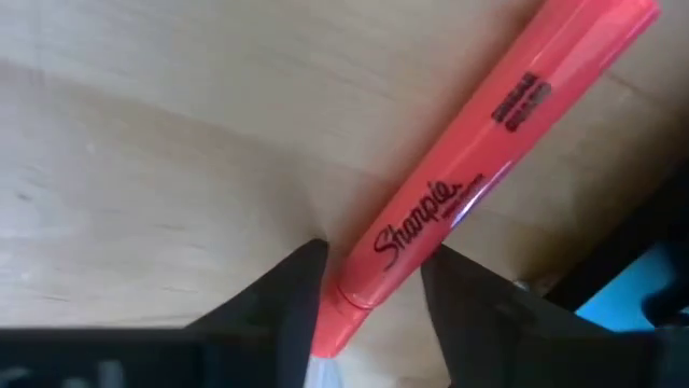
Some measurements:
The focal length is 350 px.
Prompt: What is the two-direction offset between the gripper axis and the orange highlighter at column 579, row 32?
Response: right: 0.031 meters, then up: 0.061 meters

